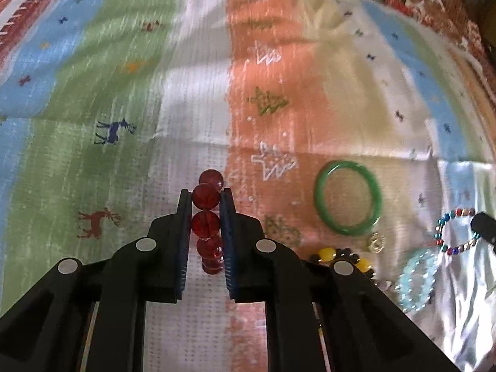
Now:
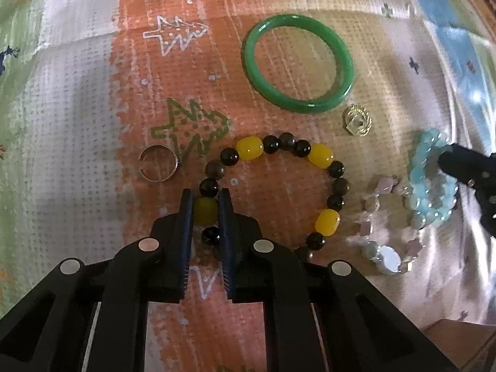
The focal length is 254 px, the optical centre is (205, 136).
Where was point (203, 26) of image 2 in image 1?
[293, 160]
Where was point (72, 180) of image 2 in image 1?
[190, 259]
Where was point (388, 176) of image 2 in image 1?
[386, 279]
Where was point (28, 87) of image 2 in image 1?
[151, 173]
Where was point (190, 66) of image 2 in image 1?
[282, 191]
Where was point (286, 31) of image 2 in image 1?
[343, 172]
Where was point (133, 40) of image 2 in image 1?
[244, 160]
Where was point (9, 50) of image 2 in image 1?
[124, 122]
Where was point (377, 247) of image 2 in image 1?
hidden
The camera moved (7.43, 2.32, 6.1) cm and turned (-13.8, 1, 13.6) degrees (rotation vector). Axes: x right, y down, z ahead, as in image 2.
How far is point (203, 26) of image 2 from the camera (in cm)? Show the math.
Match in image 1: (293, 160)
Lens distortion: too large to triangulate
Depth by eye ≈ 15.9 cm
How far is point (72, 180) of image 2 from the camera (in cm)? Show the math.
Match in image 1: (190, 259)
Lens distortion: too large to triangulate
Depth by eye ≈ 12.3 cm
